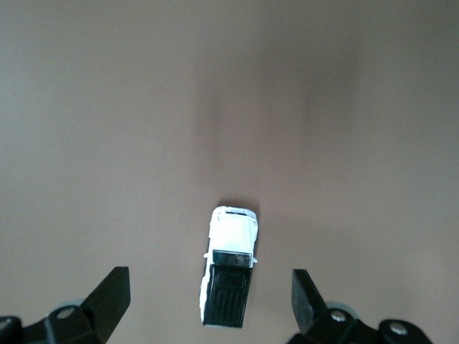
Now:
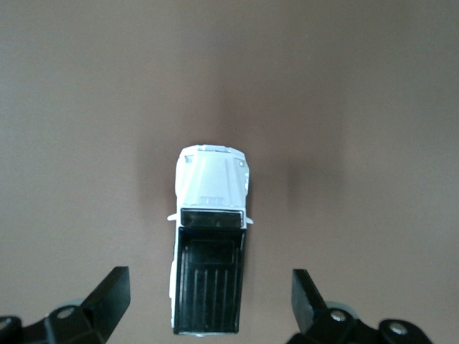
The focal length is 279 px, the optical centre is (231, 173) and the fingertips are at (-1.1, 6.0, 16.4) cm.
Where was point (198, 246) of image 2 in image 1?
[222, 276]
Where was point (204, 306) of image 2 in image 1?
[222, 311]
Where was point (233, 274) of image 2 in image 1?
[242, 294]
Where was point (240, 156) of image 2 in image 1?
[253, 218]
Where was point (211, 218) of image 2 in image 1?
[231, 257]
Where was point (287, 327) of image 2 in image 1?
[275, 324]
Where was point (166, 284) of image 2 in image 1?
[197, 290]
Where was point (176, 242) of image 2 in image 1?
[209, 271]
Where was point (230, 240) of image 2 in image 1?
[242, 274]
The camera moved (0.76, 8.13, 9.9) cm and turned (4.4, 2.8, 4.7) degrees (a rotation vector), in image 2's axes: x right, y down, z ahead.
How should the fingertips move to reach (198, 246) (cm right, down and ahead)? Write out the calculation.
In image 1: (222, 276)
Lens distortion: small
Corrected for the turn = (222, 276) rotated by (-4.4, -2.8, -4.7) degrees = (217, 302)
Disparity in y = 302 - 246 = 56 px
Pixels from centre = 302 - 173 = 129 px
Depth = (focal length × move down - pixels from centre × move ahead) / disparity = (279 × 8.13 - 129 × 9.9) / 56 = (2268.27 - 1277.1) / 56 = 991.17 / 56 = 17.7 cm
Right of the camera = (x - centre x) × depth / focal length = (198 - 231) × 17.7 / 279 = -2.1 cm
Down from the camera = (y - centre y) × depth / focal length = (246 - 173) × 17.7 / 279 = 4.6 cm
Offset = (right, down, depth) - fingertips = (-2.1, 4.6, 17.7) - (-1.1, 6.0, 16.4) = (-1.0, -1.4, 1.3) cm
Between the fingers? maybe
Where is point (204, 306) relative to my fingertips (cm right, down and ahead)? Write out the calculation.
In image 1: (222, 311)
Lens distortion: small
Corrected for the turn = (222, 311) rotated by (-4.4, -2.8, -4.7) degrees = (220, 340)
Disparity in y = 340 - 306 = 34 px
Pixels from centre = 340 - 173 = 167 px
Depth = (focal length × move down - pixels from centre × move ahead) / disparity = (279 × 8.13 - 167 × 9.9) / 34 = (2268.27 - 1653.3) / 34 = 614.97 / 34 = 18.1 cm
Right of the camera = (x - centre x) × depth / focal length = (204 - 231) × 18.1 / 279 = -1.8 cm
Down from the camera = (y - centre y) × depth / focal length = (306 - 173) × 18.1 / 279 = 8.6 cm
Offset = (right, down, depth) - fingertips = (-1.8, 8.6, 18.1) - (-1.1, 6.0, 16.4) = (-0.7, 2.6, 1.7) cm
Between the fingers? no
